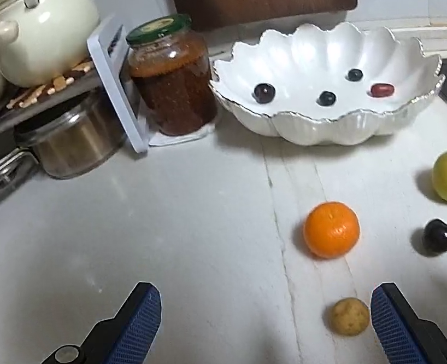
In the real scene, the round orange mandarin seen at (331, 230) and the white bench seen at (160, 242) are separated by 162 mm, point to point.
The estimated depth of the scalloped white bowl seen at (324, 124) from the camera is 288 mm.
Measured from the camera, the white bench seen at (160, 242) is 314 mm away.
